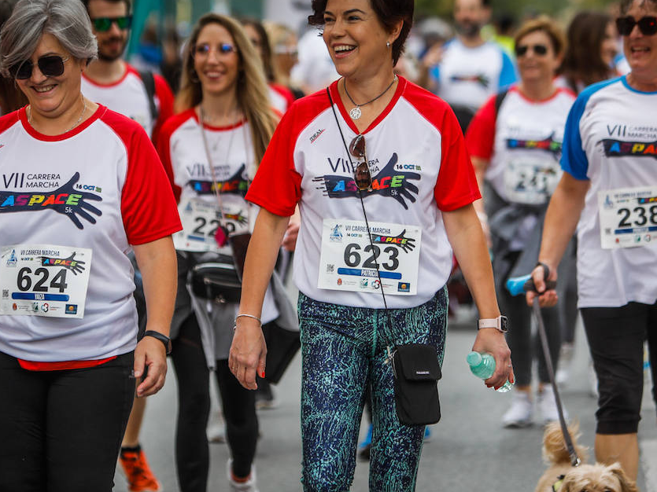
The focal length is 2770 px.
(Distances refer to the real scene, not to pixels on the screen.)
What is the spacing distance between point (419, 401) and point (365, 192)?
0.67 meters

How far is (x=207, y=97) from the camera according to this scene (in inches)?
474

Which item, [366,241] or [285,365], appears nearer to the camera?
[366,241]

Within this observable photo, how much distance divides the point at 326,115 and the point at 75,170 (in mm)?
863

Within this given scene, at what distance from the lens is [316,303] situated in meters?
8.55

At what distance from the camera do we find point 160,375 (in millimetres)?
8156

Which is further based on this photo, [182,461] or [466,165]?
[182,461]

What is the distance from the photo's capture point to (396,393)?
828 centimetres

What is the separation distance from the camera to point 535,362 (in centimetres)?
1742

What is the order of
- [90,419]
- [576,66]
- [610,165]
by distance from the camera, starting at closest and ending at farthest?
[90,419], [610,165], [576,66]

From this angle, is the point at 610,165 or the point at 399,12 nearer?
the point at 399,12

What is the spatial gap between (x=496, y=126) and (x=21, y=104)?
5.87 meters

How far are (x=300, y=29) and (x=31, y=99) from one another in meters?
21.9

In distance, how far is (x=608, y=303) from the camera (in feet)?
33.7

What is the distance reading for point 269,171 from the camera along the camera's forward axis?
865 cm

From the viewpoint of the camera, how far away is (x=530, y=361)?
15729mm

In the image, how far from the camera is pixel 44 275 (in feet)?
26.4

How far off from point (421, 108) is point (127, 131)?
2.97ft

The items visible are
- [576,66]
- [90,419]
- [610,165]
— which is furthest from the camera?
[576,66]

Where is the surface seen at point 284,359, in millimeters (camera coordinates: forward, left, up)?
(11474, 182, -470)

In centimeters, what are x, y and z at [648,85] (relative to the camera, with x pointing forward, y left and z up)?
(1040, -120, 60)

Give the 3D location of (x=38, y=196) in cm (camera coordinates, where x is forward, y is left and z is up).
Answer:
(813, 85, 15)

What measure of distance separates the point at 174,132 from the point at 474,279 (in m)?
3.65
